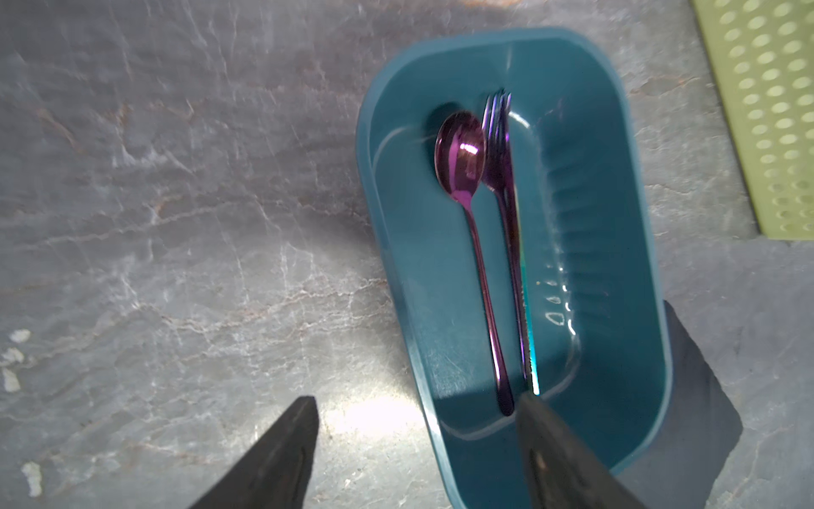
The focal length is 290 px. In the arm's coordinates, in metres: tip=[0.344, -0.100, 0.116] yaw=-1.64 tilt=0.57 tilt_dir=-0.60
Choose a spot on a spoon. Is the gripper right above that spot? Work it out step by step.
Spoon: at (459, 142)
Where the gripper would land: (362, 334)
Gap right in the picture ≈ 0.057 m
Gap up in the picture ≈ 0.116 m
Picture right, in the arm's axes = (cos(yaw), sin(yaw)) = (cos(-1.64), sin(-1.64)) = (-0.069, -0.998)
Picture up, in the arm's axes = (-sin(yaw), cos(yaw)) = (0.998, -0.069)
Move = gap right * picture right + gap up * picture up = 0.057 * (-0.069, -0.998) + 0.116 * (0.998, -0.069) = (0.112, -0.065) m
New position = tip + move = (0.344, -0.100) + (0.112, -0.065) = (0.456, -0.165) m
Length of the move = sqrt(0.112^2 + (-0.065)^2) = 0.129 m
Lined up (within 0.02 m)? 0.129 >= 0.02, so no
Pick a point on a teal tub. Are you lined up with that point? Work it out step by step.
Teal tub: at (592, 269)
Where the gripper would land: (362, 334)
Gap right in the picture ≈ 0.171 m
Gap up in the picture ≈ 0.039 m
Picture right, in the arm's axes = (cos(yaw), sin(yaw)) = (cos(-1.64), sin(-1.64)) = (-0.069, -0.998)
Picture up, in the arm's axes = (-sin(yaw), cos(yaw)) = (0.998, -0.069)
Move = gap right * picture right + gap up * picture up = 0.171 * (-0.069, -0.998) + 0.039 * (0.998, -0.069) = (0.027, -0.173) m
New position = tip + move = (0.344, -0.100) + (0.027, -0.173) = (0.371, -0.273) m
Length of the move = sqrt(0.027^2 + (-0.173)^2) = 0.175 m
Lined up (within 0.02 m)? 0.175 >= 0.02, so no
